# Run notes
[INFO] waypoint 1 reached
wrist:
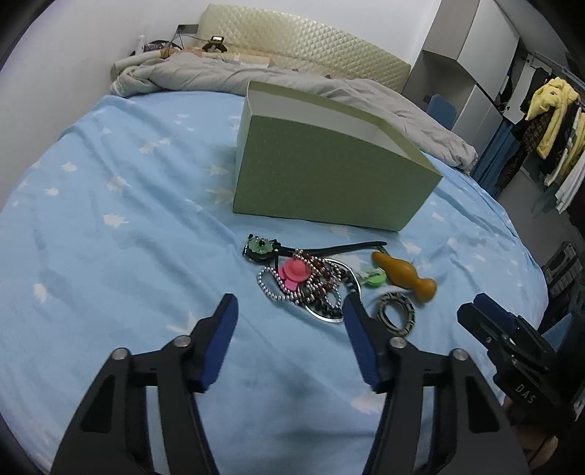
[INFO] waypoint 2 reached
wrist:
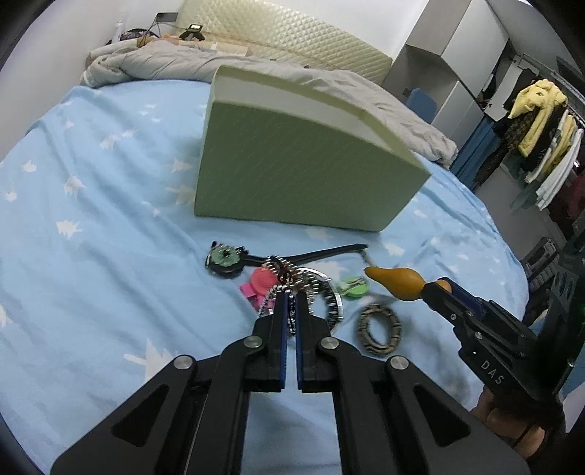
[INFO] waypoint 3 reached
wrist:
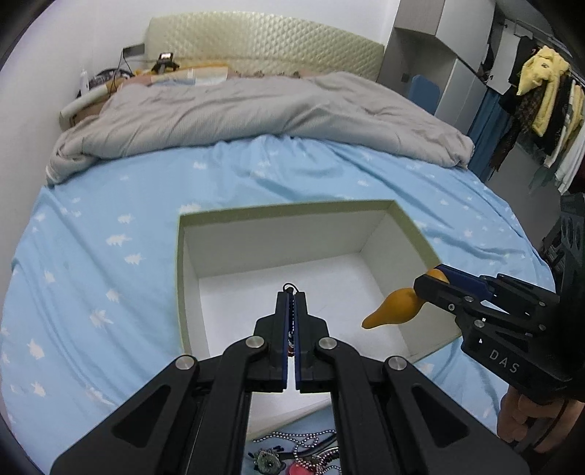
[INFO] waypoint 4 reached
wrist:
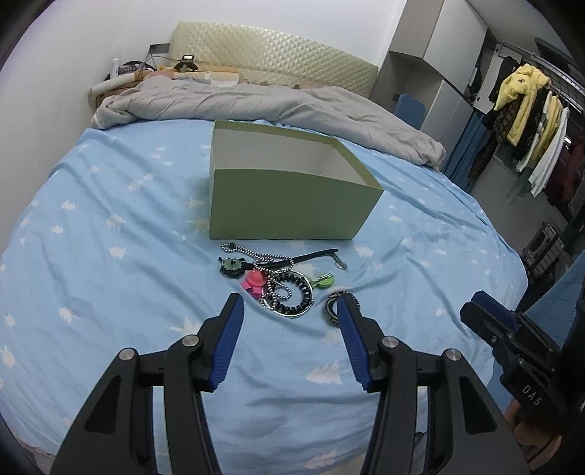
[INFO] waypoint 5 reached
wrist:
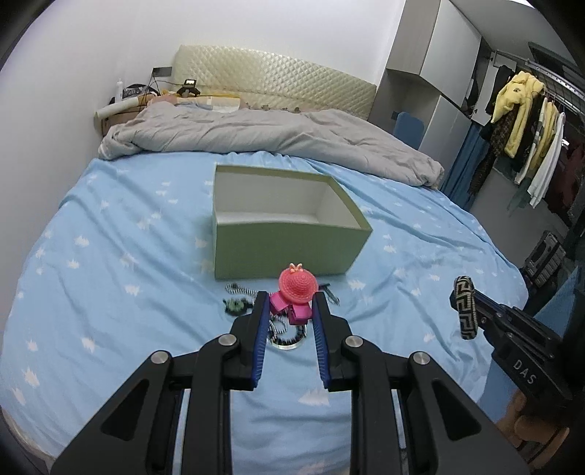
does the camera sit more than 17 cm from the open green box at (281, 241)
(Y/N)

Y

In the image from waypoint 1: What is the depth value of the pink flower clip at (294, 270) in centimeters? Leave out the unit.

19.2

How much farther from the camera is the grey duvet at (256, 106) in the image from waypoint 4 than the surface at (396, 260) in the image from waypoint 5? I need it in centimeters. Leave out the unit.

17.5

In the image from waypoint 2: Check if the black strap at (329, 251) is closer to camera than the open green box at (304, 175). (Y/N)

N

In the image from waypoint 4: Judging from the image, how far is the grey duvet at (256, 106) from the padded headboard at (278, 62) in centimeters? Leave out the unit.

114.3

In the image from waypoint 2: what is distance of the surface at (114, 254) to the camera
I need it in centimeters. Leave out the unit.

13.5

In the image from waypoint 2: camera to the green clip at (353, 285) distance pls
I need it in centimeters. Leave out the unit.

19.6

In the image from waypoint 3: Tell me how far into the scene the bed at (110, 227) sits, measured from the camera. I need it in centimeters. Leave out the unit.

27.5

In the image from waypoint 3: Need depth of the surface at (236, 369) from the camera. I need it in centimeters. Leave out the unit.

6.1

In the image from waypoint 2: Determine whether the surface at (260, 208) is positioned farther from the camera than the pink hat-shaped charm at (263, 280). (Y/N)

Y

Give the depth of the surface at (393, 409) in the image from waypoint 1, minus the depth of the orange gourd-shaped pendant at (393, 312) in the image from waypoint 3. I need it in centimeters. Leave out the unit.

-11.7

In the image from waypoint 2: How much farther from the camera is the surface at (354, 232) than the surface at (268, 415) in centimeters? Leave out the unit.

15.6

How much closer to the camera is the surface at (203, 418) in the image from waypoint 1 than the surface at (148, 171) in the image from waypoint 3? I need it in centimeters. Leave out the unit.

27.4

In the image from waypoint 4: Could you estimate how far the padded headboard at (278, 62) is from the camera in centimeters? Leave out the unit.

132.4

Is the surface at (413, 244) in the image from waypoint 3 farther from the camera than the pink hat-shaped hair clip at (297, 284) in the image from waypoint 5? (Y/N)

Y

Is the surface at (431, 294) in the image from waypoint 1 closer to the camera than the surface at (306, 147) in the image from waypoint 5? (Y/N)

Y

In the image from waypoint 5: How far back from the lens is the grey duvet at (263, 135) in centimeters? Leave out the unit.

72.4

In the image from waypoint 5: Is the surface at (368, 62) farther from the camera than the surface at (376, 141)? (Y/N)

Y

